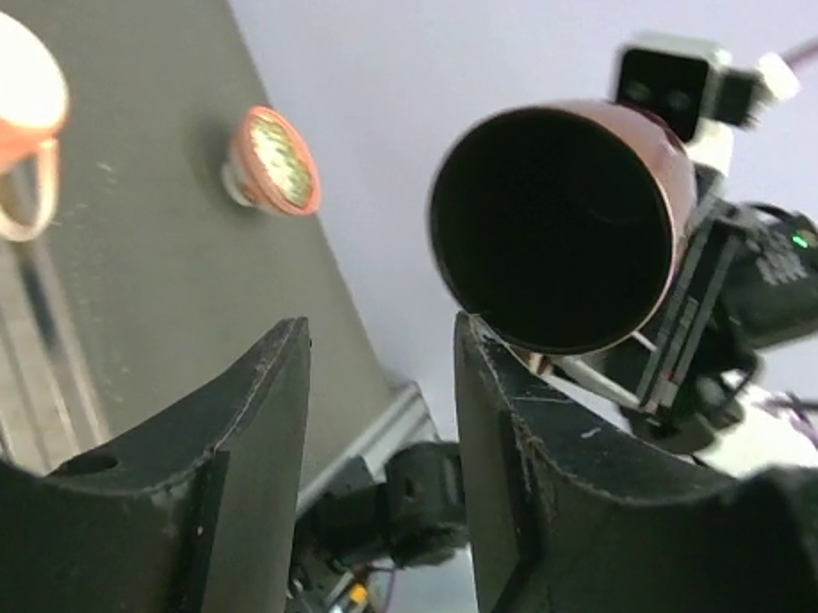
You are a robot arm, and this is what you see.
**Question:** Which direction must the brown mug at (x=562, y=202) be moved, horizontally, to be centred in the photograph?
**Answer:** left

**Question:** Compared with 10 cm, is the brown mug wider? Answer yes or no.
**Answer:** no

